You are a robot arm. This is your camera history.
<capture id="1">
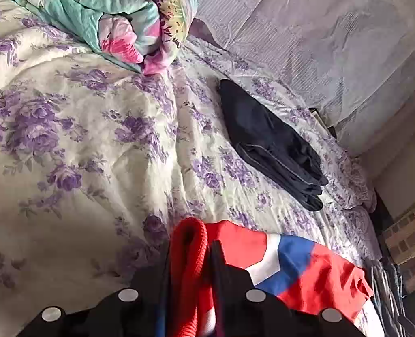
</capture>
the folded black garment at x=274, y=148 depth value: 16 inches.
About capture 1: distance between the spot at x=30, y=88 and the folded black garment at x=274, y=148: 14 inches.
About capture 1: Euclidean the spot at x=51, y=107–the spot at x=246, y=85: 21 inches.
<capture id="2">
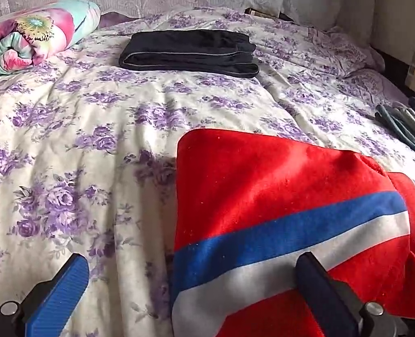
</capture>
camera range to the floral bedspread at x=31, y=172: 7 inches.
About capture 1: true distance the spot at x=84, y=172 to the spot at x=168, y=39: 8 inches.
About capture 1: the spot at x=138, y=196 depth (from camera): 6 inches.
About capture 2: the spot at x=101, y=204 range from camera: 6 inches.
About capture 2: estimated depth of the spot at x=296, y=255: 4 inches.
